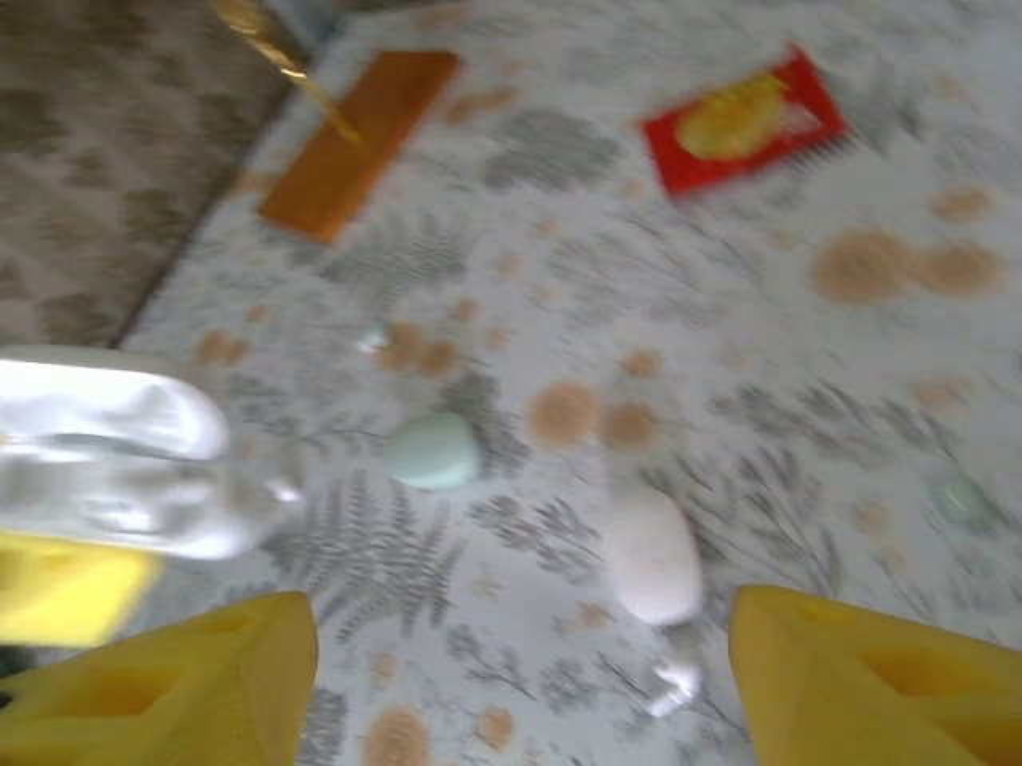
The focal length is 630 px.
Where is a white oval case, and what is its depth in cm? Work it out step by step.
Location: (653, 554)
Opposite edges: (639, 484), (663, 624)
Size in the image = √((663 - 639)² + (624 - 484)²) = 142 px
True size ≈ 6.2 cm
Distance from the camera = focal length × true size / size in the image = 630 × 6.2 / 142 = 27.5 cm
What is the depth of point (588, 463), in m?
0.335
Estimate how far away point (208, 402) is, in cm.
12.5
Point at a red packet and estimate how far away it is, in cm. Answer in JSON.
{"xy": [743, 122], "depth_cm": 36.8}
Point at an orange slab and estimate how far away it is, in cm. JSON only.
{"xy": [356, 144], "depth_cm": 56.9}
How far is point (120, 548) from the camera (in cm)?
14.0
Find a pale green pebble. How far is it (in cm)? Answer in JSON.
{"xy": [433, 449], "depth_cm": 35.4}
